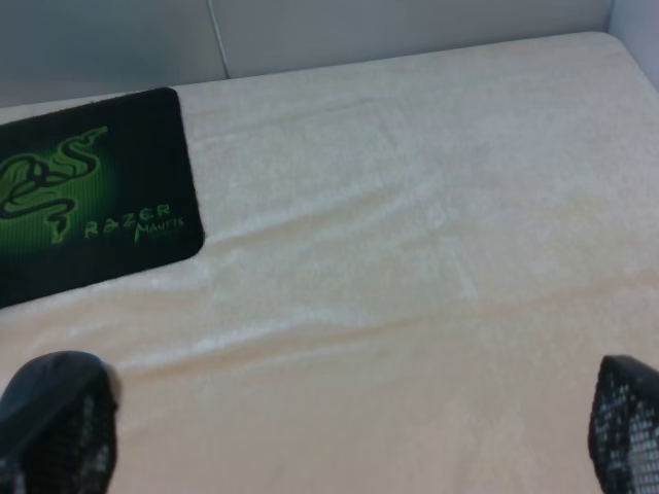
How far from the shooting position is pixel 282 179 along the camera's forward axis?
0.551 meters

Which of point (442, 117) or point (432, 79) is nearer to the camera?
point (442, 117)

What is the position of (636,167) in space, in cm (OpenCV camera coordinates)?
(25.1, -6.7, 52.0)

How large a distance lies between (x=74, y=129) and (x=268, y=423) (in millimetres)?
388

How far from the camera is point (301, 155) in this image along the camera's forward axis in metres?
0.570

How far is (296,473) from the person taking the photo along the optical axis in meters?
0.375

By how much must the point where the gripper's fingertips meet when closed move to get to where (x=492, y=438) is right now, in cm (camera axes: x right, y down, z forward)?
(9.4, 8.4, 25.7)

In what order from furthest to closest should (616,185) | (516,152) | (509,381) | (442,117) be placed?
(442,117) > (516,152) > (616,185) > (509,381)

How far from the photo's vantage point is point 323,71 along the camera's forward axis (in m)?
0.657

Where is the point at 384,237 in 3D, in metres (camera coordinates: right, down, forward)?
(0.042, -0.009, 0.494)

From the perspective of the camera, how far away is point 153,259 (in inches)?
19.69

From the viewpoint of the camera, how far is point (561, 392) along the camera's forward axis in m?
0.392

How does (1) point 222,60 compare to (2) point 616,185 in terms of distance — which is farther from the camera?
(1) point 222,60

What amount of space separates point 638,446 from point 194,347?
0.369m

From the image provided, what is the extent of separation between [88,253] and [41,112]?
0.225 meters

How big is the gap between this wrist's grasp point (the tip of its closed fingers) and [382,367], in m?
0.302

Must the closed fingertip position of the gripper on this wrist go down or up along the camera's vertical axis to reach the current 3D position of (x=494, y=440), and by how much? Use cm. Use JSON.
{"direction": "down", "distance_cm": 8.5}

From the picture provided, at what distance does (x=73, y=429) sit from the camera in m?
0.114

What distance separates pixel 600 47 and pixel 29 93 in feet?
1.925

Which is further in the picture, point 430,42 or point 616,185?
point 430,42

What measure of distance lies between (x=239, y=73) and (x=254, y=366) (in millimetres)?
358

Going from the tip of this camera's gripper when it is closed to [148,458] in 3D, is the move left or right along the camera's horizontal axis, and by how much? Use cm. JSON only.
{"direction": "left", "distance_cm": 11.5}

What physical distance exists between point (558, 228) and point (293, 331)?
21.7cm

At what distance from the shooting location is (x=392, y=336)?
43.2 cm

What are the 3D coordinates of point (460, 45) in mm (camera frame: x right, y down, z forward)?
(136, -214, 666)

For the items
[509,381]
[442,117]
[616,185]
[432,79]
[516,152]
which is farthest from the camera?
[432,79]

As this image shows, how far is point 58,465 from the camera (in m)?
0.108
